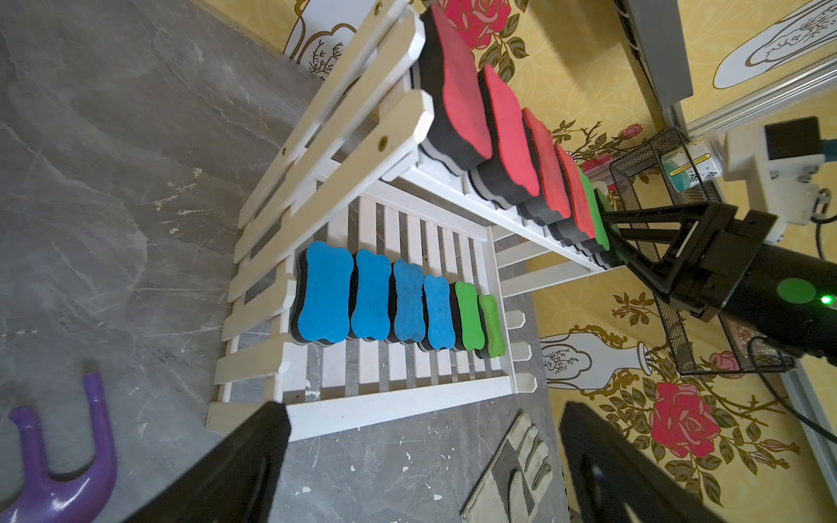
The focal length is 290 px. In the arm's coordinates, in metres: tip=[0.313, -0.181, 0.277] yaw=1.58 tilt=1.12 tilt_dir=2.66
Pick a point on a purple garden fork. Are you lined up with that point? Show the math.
Purple garden fork: at (83, 505)
Where the gripper would land if lowered vertically: (220, 409)
Error right in the picture ≈ -0.070 m
Error up in the picture ≈ -0.054 m
Picture right, in the arm's axes = (cos(yaw), sin(yaw)) = (cos(1.58), sin(1.58)) = (-0.009, 1.000)
Picture up, in the arm's axes = (-sin(yaw), cos(yaw)) = (-1.000, -0.009)
Move = error right × picture right + error up × picture up = -0.070 × (-0.009, 1.000) + (-0.054) × (-1.000, -0.009) = (0.055, -0.070) m
New position = tip + move = (0.313, -0.181) + (0.055, -0.070) = (0.368, -0.251) m
Length of the move = √(0.055² + (-0.070)²) = 0.089 m
Lined up (within 0.02 m)? 0.089 ≥ 0.02, so no
